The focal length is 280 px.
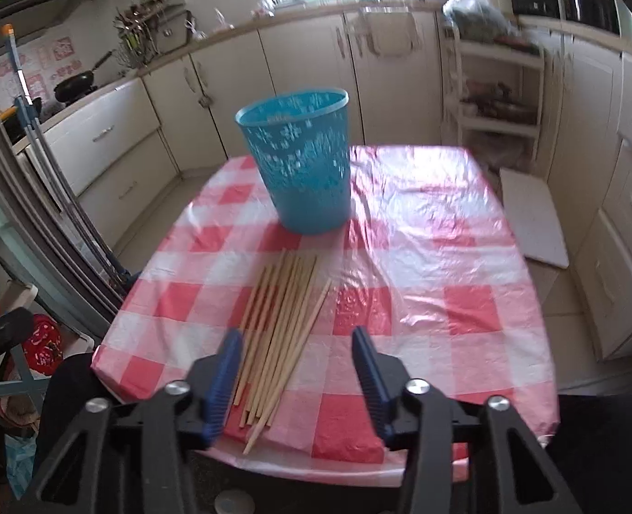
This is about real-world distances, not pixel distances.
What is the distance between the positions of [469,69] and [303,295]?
1129mm

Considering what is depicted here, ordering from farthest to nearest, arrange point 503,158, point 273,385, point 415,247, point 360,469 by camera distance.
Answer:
1. point 503,158
2. point 415,247
3. point 273,385
4. point 360,469

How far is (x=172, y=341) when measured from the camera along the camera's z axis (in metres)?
0.277

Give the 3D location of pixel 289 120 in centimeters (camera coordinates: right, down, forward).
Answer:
(-2.3, -12.9, 24.2)

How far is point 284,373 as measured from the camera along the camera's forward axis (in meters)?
0.233

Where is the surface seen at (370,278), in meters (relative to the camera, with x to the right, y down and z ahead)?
(0.058, 0.023, 0.295)

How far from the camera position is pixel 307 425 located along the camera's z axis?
0.632 feet

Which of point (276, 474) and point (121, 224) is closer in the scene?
point (276, 474)

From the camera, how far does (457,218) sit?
1.089 ft

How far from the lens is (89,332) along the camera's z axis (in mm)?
467

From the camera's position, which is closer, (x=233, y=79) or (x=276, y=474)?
(x=276, y=474)

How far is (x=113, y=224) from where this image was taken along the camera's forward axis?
1.078m

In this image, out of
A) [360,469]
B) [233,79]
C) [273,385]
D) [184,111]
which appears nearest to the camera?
[360,469]

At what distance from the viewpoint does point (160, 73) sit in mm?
1063

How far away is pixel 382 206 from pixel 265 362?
0.257m

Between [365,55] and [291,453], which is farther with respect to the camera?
[365,55]

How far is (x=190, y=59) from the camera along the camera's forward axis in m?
1.014

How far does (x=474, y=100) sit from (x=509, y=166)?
1.016ft

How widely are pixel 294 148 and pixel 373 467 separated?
28.8 cm

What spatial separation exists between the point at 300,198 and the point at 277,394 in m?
0.209

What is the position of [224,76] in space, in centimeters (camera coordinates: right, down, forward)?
(-41.3, -85.9, 108.0)

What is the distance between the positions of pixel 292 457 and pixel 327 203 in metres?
0.267

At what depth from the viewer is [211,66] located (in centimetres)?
104.3
